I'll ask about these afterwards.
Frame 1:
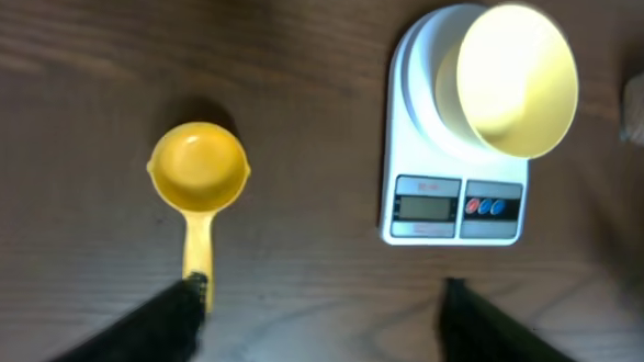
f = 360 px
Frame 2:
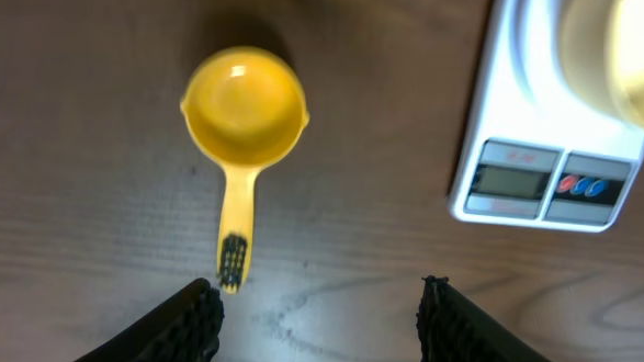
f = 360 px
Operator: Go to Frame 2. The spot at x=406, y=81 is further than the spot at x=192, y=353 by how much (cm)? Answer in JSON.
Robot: {"value_cm": 15.6}
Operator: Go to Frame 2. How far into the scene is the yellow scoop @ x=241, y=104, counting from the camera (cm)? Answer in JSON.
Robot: {"value_cm": 21.7}
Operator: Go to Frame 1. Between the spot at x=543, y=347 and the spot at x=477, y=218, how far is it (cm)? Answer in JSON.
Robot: {"value_cm": 29.3}
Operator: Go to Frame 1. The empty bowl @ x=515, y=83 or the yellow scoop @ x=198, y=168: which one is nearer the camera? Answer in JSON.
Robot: {"value": "yellow scoop"}
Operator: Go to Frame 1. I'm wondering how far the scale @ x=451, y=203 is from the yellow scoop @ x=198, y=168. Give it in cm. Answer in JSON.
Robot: {"value_cm": 22.1}
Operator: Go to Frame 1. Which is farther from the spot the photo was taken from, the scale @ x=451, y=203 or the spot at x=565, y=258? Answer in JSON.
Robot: {"value": "spot at x=565, y=258"}
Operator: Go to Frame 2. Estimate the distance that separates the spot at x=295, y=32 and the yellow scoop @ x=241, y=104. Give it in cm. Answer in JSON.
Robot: {"value_cm": 5.6}
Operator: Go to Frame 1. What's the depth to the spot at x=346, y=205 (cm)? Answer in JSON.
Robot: {"value_cm": 31.4}
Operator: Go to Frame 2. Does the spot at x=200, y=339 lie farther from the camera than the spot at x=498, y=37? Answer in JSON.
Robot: {"value": false}
